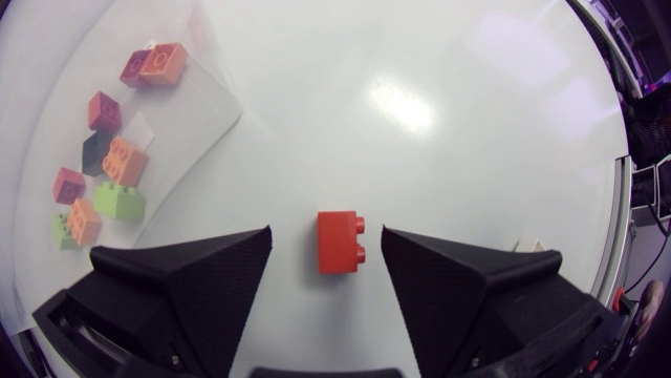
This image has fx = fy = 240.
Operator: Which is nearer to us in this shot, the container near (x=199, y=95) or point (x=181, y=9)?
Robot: The container near (x=199, y=95)
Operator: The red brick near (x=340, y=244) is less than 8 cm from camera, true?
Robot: No
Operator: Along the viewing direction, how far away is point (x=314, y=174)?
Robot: 15.1 cm
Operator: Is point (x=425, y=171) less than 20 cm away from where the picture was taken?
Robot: Yes
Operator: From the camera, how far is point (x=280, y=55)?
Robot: 16.9 cm
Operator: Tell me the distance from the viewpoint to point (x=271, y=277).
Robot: 13.9 cm
